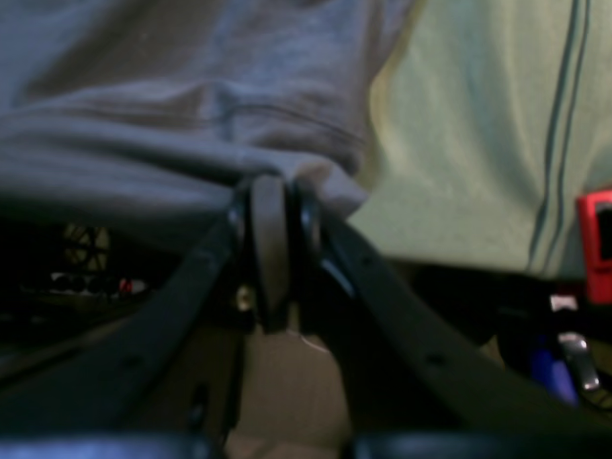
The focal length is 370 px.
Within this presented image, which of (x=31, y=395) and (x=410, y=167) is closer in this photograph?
(x=31, y=395)

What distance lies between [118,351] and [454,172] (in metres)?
0.19

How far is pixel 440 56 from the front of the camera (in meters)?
0.20

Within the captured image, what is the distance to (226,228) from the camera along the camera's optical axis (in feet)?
0.31

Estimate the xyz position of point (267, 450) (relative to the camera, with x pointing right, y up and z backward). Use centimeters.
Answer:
(-9.9, -55.6, -91.4)

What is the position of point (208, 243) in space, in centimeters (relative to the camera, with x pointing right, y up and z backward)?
(-2.4, -0.3, -8.9)

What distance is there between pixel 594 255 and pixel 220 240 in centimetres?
19.7

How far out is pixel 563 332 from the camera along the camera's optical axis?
0.23m

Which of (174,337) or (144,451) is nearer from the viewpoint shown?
(144,451)

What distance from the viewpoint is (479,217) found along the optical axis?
200 mm

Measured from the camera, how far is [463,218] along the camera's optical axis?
0.657ft

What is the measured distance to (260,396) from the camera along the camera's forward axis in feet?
3.03

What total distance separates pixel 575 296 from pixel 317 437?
2.823 feet

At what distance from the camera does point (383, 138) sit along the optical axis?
0.20 meters

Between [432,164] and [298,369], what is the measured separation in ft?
2.72

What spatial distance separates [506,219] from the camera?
0.657ft

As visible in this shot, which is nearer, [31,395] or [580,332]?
[31,395]

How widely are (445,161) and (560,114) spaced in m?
0.07

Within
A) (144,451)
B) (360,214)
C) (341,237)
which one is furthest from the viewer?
(360,214)

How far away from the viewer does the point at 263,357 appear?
92.8 cm

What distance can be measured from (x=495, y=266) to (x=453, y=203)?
0.131ft

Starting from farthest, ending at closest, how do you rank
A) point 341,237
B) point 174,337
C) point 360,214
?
point 360,214 → point 341,237 → point 174,337

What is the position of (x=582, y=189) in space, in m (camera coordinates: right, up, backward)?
(0.144, 0.021, -0.200)
